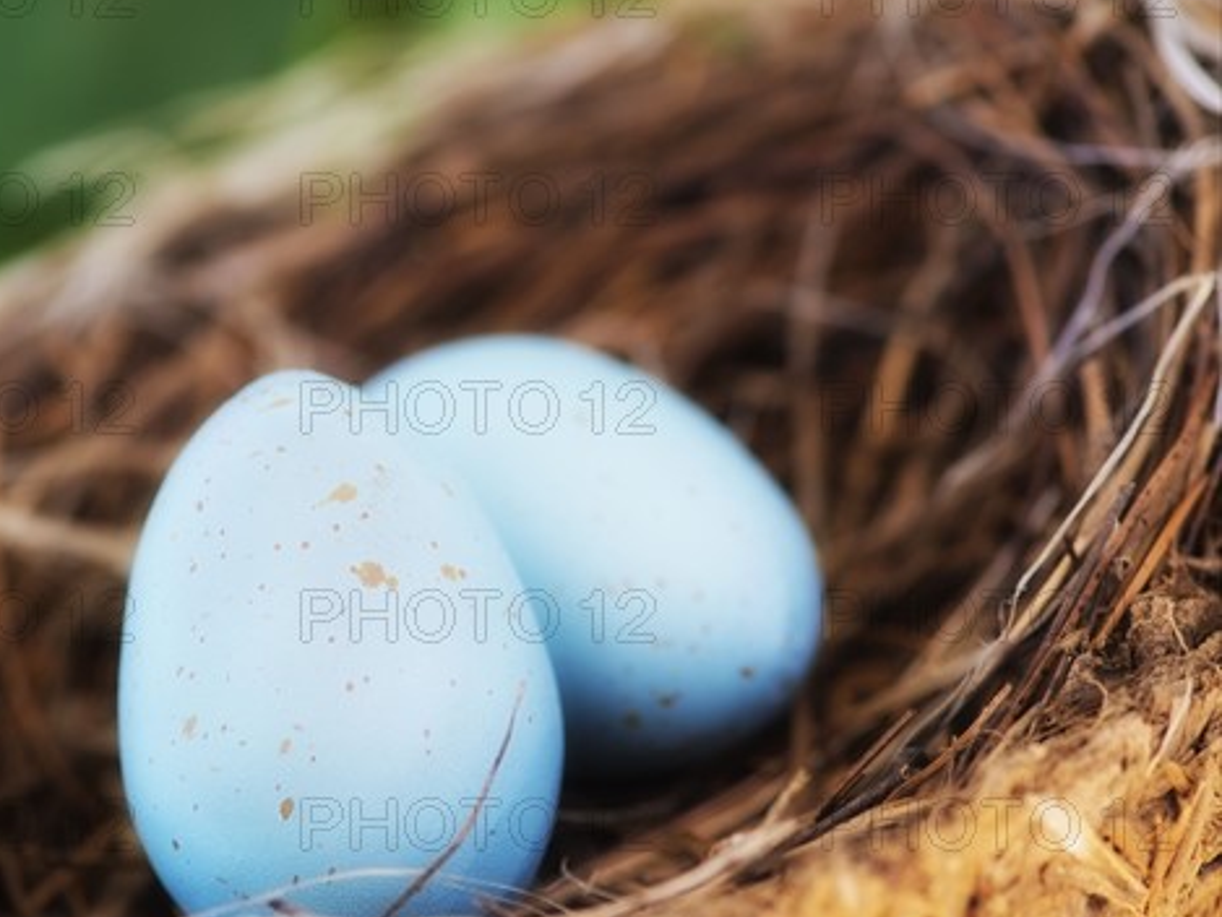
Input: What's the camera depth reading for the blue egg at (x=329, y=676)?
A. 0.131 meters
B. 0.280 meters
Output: A. 0.131 meters
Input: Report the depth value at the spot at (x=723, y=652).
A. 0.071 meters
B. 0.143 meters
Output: B. 0.143 meters
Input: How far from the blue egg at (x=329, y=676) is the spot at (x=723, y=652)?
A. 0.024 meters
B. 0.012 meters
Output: A. 0.024 meters
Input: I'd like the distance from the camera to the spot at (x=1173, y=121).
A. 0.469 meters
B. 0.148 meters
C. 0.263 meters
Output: B. 0.148 meters
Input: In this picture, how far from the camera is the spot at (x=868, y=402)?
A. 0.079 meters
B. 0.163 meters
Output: B. 0.163 meters
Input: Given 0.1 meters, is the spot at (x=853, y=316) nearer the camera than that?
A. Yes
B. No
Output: B. No
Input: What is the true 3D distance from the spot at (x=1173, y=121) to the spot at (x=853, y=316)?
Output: 0.025 meters
